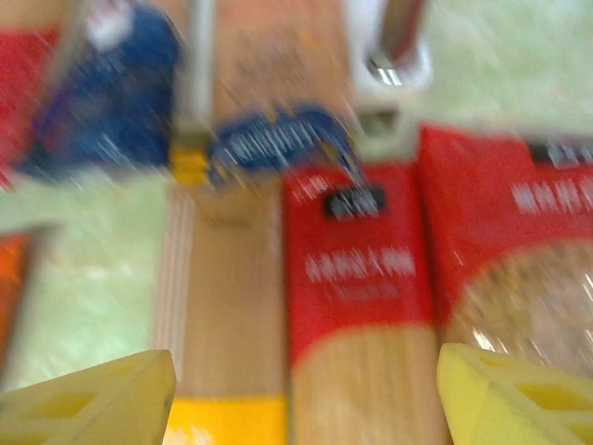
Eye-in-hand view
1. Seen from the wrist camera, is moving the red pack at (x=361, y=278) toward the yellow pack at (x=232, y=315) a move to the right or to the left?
left
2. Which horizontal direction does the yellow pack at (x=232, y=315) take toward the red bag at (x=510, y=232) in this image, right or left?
right
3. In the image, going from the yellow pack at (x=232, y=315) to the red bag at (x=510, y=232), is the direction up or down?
up
